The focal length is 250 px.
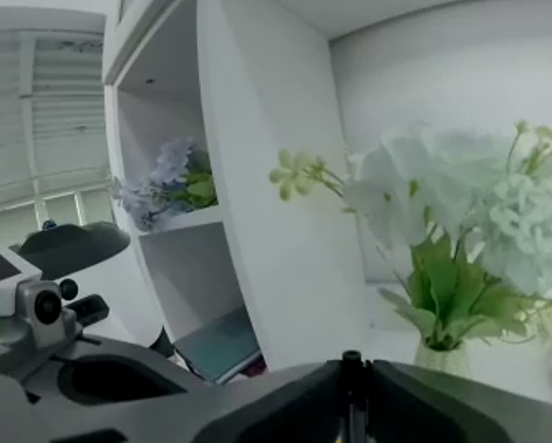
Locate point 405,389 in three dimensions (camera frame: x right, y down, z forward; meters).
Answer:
(0.041, 0.059, 0.067)

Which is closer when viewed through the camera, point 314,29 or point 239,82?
point 239,82

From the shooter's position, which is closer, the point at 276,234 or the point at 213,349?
the point at 276,234

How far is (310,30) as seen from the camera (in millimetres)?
329

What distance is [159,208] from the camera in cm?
33.0

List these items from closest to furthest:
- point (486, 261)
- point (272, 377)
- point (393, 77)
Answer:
point (486, 261), point (272, 377), point (393, 77)

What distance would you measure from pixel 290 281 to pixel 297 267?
18 mm

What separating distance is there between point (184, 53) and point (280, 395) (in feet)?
1.41

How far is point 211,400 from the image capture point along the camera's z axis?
0.220 ft

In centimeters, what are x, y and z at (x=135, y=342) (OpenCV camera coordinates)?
(-44.4, 34.7, 71.3)

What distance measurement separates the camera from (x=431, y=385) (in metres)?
0.06

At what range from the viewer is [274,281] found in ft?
0.83

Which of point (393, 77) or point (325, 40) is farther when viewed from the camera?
point (325, 40)

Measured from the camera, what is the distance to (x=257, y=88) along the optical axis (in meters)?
0.25

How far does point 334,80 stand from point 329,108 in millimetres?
66

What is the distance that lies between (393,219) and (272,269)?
0.17 m

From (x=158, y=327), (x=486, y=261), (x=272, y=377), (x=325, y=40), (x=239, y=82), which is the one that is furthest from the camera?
(x=158, y=327)

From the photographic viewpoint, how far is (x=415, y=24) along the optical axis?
278 mm

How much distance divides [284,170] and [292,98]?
231mm

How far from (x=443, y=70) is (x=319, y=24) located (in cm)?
19.5

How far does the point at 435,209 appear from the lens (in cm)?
7.6

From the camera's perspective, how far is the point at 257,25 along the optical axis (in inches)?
9.97

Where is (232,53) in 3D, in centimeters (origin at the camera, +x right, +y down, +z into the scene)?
(-5.0, -16.1, 23.1)
